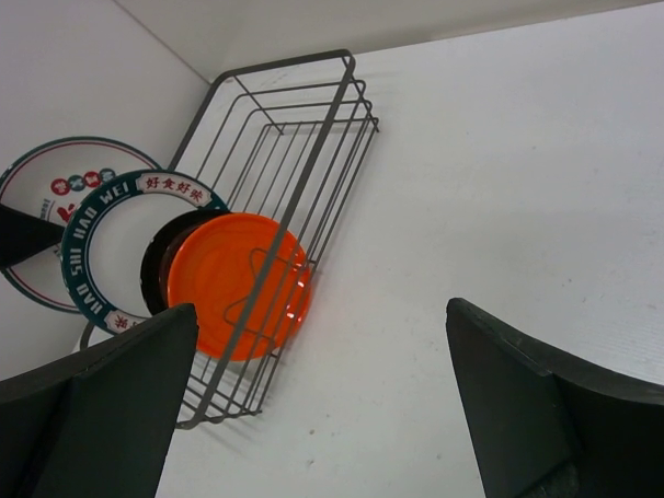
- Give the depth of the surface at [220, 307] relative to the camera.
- That's 16.9 inches.
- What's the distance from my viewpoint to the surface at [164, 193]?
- I'd say 19.8 inches.
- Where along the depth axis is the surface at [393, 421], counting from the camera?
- Approximately 14.7 inches.
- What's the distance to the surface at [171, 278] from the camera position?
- The camera is 16.1 inches from the surface at [171, 278].
